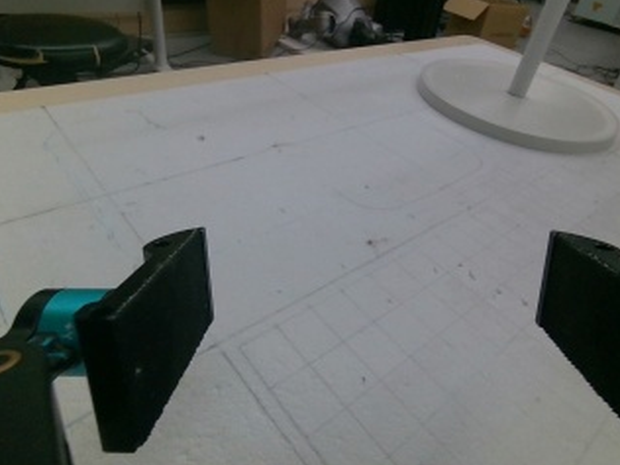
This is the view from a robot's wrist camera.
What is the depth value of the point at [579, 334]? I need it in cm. The depth is 8.3 cm.
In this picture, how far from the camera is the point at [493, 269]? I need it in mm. Looks like 239 mm.
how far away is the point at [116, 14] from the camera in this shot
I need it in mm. I'd say 1854 mm.
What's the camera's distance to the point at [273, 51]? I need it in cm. It's roughly 254.5 cm from the lens.
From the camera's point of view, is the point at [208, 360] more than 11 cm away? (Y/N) Y
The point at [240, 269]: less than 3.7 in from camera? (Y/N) N
